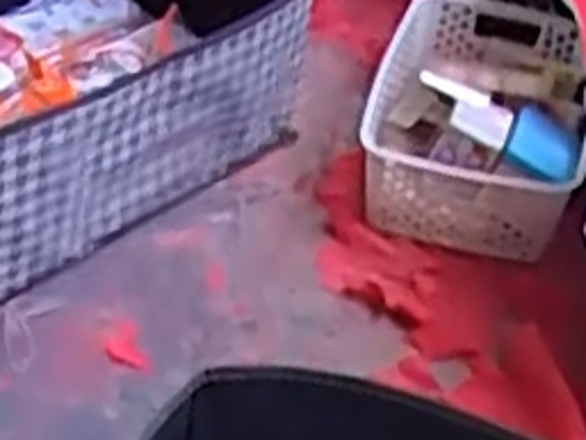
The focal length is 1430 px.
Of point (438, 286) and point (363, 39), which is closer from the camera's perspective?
point (438, 286)

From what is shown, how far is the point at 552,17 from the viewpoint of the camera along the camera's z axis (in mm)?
1401

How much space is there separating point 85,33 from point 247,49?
0.264 metres

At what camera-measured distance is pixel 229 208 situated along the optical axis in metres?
1.288

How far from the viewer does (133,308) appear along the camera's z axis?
1158 millimetres

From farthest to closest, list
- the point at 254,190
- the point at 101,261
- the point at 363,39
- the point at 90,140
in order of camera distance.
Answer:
1. the point at 363,39
2. the point at 254,190
3. the point at 101,261
4. the point at 90,140

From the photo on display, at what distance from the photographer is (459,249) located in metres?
1.296

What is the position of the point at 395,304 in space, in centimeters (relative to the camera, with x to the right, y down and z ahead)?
(8.8, 7.2, 123.8)

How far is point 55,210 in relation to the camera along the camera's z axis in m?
1.101

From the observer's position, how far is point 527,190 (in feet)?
4.062

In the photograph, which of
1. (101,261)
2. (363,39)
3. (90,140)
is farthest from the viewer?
(363,39)

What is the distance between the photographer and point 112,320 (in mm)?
1147

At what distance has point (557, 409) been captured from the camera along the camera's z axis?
3.799ft

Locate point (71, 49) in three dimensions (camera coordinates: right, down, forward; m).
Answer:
(-0.217, -0.168, 1.386)

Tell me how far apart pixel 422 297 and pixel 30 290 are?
34.5 centimetres

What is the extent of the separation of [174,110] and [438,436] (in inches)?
15.76

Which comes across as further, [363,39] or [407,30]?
[363,39]

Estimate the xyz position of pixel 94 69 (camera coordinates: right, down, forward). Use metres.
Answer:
(-0.189, -0.144, 1.353)

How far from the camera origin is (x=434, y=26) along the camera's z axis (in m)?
1.442

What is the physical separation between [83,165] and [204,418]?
0.293 metres

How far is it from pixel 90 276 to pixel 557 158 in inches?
16.66

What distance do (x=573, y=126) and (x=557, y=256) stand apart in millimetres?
132
